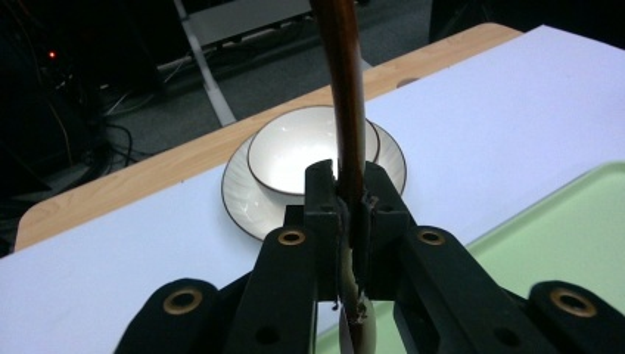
Tell which is farther away: the spot at pixel (x=190, y=25) or the spot at pixel (x=565, y=49).
A: the spot at pixel (x=190, y=25)
B: the spot at pixel (x=565, y=49)
-> A: the spot at pixel (x=190, y=25)
What's the camera depth reading for the thin brown handle at (x=344, y=95)?
A: 7.0 centimeters
B: 3.8 centimeters
C: 13.1 centimeters
D: 24.4 centimeters
-> A: 7.0 centimeters
How much distance lies between the spot at pixel (x=565, y=49) and the thin brown handle at (x=344, y=95), point to point?
A: 92.9 centimeters
B: 55.9 centimeters
-> B: 55.9 centimeters
What's farther from the viewpoint: the spot at pixel (x=473, y=92) or the spot at pixel (x=279, y=98)?
A: the spot at pixel (x=473, y=92)
B: the spot at pixel (x=279, y=98)
-> B: the spot at pixel (x=279, y=98)
